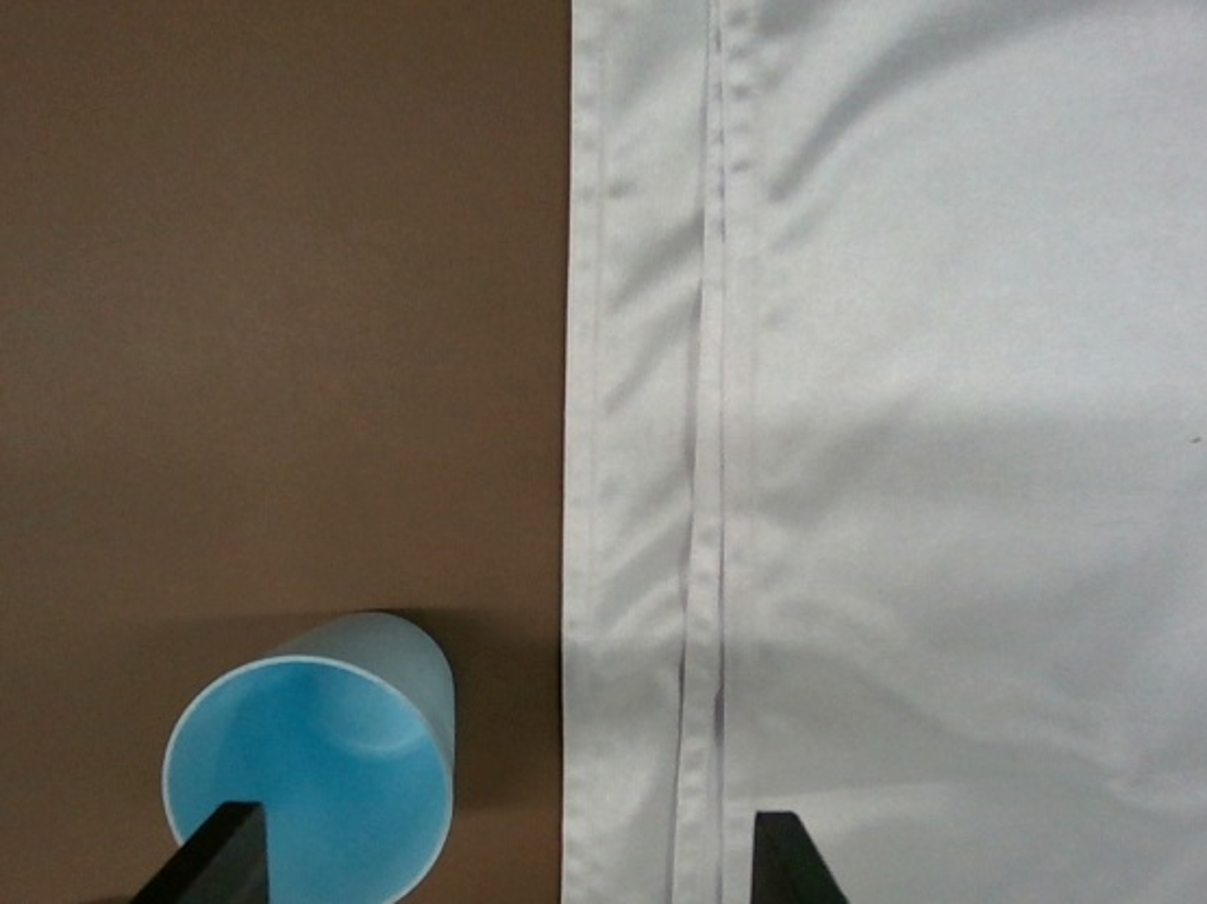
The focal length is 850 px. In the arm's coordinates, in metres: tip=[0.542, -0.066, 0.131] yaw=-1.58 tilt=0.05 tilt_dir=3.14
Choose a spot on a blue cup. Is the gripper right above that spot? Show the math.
Blue cup: pixel (309, 792)
Spot straight below the gripper: (534, 653)
Offset right in the image ~ -0.075 m
Offset up in the image ~ -0.038 m
Image right, in the arm's axes = (cos(yaw), sin(yaw)) = (cos(-1.58), sin(-1.58)) = (-0.009, -1.000)
Image up, in the arm's axes = (-sin(yaw), cos(yaw)) = (1.000, -0.009)
Move = offset right * image right + offset up * image up = -0.075 * (-0.009, -1.000) + (-0.038) * (1.000, -0.009) = (-0.037, 0.075) m
Goal = tip + move = (0.542, -0.066) + (-0.037, 0.075) = (0.505, 0.009) m
Length of the move = sqrt((-0.037)**2 + 0.075**2) = 0.084 m
Lined up (within 0.02 m)? 0.084 >= 0.02, so no
